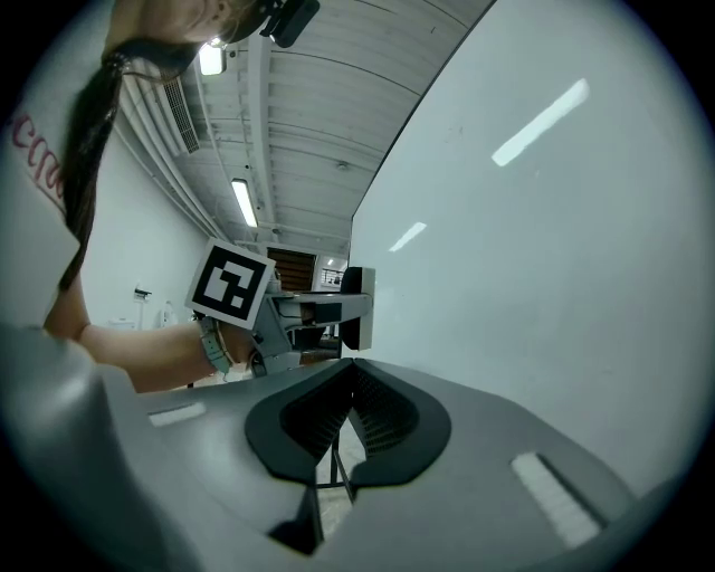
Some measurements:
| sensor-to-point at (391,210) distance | 42.6 centimetres. |
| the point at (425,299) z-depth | 27.9 centimetres. |
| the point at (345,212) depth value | 250.7 centimetres. |
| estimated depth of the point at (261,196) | 202.6 centimetres. |
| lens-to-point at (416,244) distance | 31.7 centimetres. |
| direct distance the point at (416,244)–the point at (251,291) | 28.9 centimetres. |
